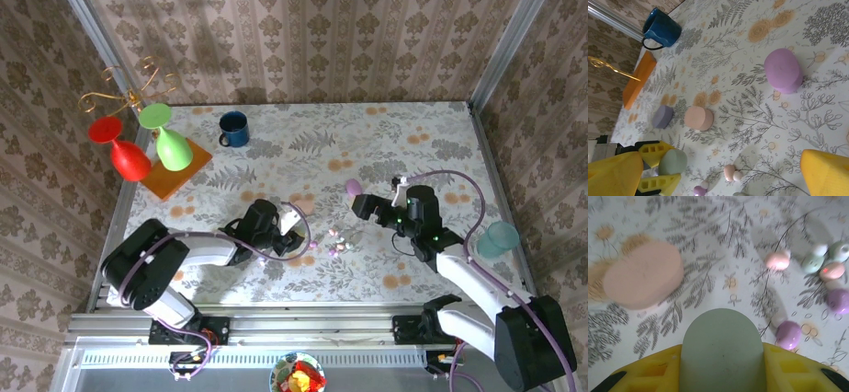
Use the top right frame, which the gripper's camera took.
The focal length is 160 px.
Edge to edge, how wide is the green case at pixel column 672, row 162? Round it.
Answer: about 5 centimetres
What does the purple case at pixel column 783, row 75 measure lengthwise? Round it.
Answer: about 6 centimetres
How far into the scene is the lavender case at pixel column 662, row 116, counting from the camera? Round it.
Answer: about 36 centimetres
